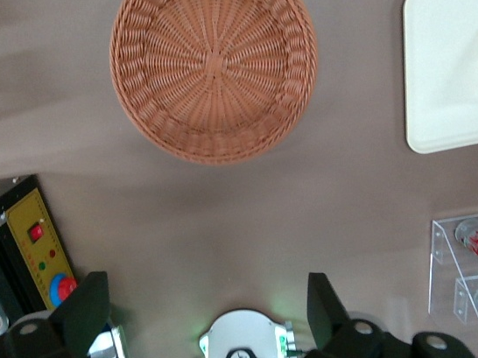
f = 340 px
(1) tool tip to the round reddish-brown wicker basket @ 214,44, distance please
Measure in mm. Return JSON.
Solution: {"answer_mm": 419}
